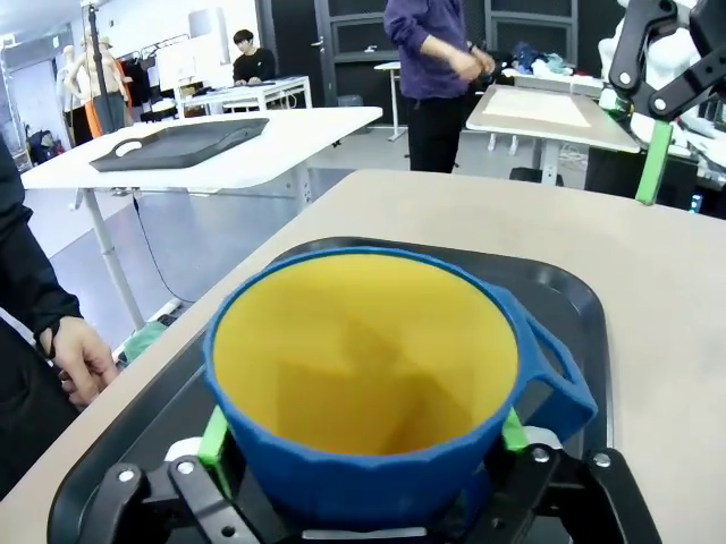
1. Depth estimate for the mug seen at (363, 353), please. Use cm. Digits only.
14.2
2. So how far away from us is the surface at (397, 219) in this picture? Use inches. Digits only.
17.0
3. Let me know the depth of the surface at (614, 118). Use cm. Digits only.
147.8
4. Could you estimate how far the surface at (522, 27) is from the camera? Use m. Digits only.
3.401
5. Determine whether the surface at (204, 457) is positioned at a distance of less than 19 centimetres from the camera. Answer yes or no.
Yes
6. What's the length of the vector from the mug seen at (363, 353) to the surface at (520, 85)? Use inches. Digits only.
146.8
